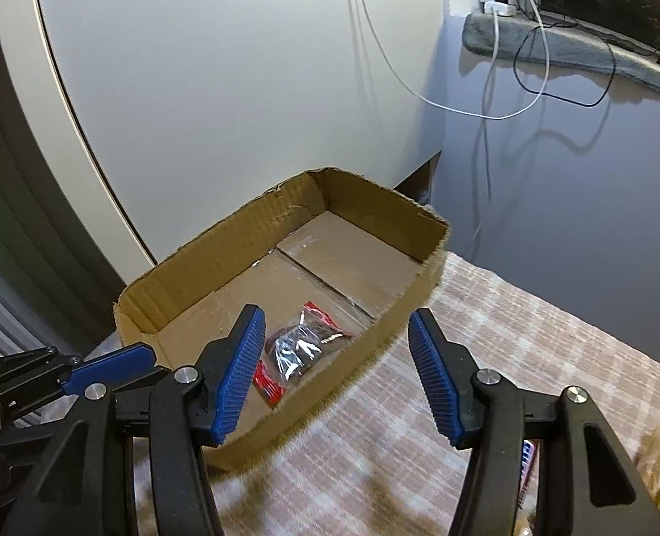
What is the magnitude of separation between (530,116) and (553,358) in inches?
18.85

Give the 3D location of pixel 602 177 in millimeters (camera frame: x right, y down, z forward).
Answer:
(509, -152, 416)

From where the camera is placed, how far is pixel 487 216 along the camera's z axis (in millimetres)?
694

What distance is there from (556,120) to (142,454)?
0.74 m

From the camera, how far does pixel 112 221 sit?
0.25 metres

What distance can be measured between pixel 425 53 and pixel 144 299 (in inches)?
22.50

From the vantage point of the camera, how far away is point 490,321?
248 mm

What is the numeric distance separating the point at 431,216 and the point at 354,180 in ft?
0.30

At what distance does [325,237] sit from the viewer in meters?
0.33

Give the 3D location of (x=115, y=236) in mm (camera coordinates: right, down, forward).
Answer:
(-207, -24, 257)

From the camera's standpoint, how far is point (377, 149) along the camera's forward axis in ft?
1.65

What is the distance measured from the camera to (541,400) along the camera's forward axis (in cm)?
6.6

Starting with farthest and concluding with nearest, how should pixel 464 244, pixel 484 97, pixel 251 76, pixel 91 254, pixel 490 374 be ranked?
pixel 464 244 → pixel 484 97 → pixel 91 254 → pixel 251 76 → pixel 490 374

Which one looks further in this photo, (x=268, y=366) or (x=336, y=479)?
(x=268, y=366)

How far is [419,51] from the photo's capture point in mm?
446

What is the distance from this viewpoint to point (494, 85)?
18.77 inches

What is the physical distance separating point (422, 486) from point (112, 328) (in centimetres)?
49.0

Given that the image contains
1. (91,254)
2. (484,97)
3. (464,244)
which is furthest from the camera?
(464,244)

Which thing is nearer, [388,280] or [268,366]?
[268,366]

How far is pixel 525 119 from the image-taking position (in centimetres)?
47.9

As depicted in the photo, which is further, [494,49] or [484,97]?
[484,97]

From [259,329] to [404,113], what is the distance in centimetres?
51.3

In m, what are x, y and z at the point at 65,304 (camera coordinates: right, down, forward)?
(-0.389, 0.068, 0.352)
